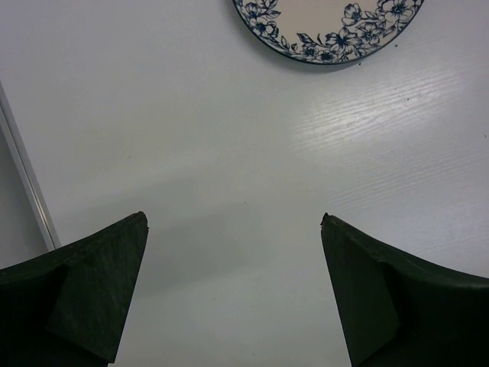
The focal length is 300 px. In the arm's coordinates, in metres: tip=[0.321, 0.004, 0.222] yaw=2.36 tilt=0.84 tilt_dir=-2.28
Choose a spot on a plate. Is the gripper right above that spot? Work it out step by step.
Plate: pixel (322, 32)
Where the gripper would land: (256, 193)
Offset right in the picture ≈ 0.076 m
Offset up in the picture ≈ 0.181 m
Picture right, in the arm's axes = (cos(yaw), sin(yaw)) = (cos(2.36), sin(2.36)) = (-0.710, 0.704)
Picture up, in the arm's axes = (-sin(yaw), cos(yaw)) = (-0.704, -0.710)
Move = offset right * picture right + offset up * picture up = 0.076 * (-0.710, 0.704) + 0.181 * (-0.704, -0.710) = (-0.181, -0.075) m
Goal = tip + move = (0.321, 0.004) + (-0.181, -0.075) = (0.140, -0.071) m
Distance to move = sqrt((-0.181)^2 + (-0.075)^2) = 0.196 m
Lined up (within 0.02 m)? 0.196 >= 0.02, so no
